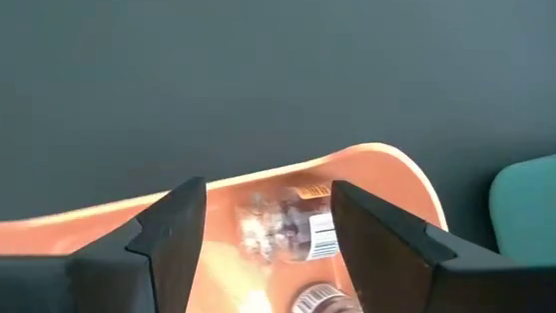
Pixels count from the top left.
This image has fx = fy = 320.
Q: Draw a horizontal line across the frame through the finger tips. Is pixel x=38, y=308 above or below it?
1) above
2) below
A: 2) below
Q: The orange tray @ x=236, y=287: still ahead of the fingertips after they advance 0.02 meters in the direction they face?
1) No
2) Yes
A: 2) Yes
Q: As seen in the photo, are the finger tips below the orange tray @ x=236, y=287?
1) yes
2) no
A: 2) no
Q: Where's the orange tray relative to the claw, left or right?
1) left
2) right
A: 1) left
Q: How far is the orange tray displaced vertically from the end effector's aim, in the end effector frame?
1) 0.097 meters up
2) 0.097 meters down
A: 2) 0.097 meters down
